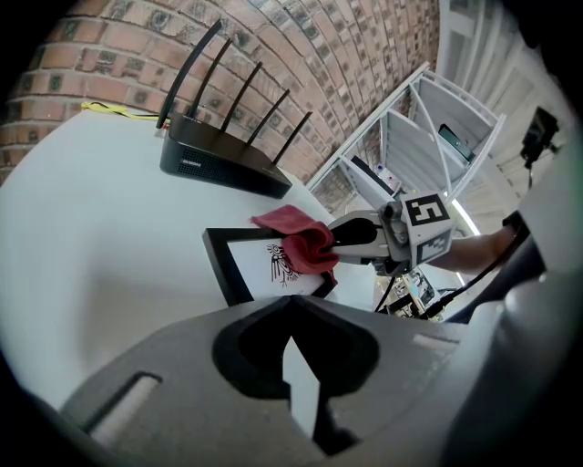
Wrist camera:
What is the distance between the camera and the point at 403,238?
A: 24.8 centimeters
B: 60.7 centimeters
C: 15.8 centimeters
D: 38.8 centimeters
C: 15.8 centimeters
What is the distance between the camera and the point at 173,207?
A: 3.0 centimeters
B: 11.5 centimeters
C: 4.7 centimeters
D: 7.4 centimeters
B: 11.5 centimeters
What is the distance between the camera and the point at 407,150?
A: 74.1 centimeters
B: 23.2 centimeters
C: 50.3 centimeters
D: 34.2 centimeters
A: 74.1 centimeters
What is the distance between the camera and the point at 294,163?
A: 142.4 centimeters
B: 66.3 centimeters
B: 66.3 centimeters
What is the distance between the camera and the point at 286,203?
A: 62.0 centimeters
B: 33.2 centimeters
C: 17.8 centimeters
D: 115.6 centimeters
B: 33.2 centimeters
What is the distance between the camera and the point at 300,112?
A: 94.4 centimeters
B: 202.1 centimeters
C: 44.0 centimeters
C: 44.0 centimeters
